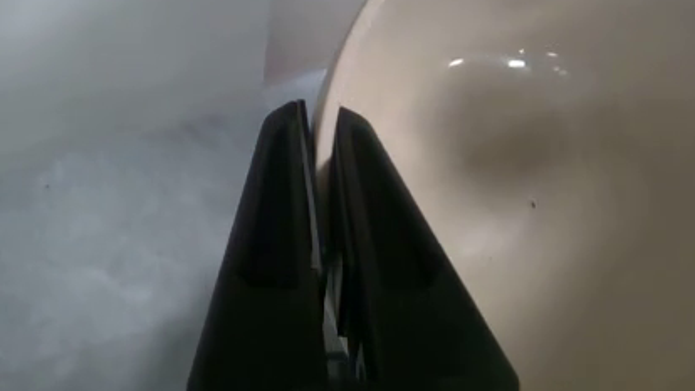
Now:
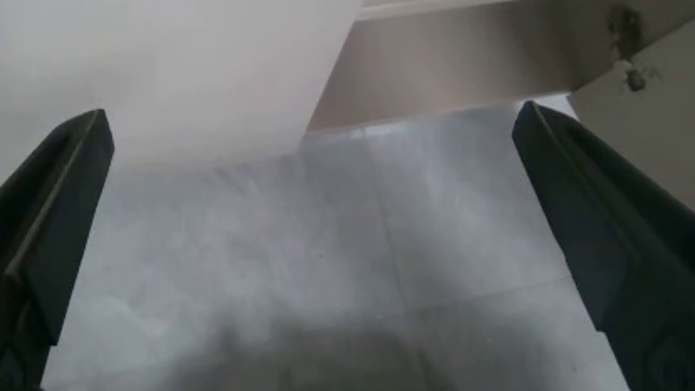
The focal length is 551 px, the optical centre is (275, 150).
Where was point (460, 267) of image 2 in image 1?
hidden
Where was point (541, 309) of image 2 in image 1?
hidden
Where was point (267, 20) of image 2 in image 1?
out of view
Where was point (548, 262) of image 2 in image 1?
hidden
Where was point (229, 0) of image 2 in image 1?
out of view
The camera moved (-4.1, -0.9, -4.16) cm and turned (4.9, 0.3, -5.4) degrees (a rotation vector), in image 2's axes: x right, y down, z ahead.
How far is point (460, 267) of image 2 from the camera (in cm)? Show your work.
In image 1: hidden, so can't triangulate
Depth ≈ 78.3 cm
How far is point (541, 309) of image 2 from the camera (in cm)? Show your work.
In image 1: hidden, so can't triangulate
Depth ≈ 77.5 cm
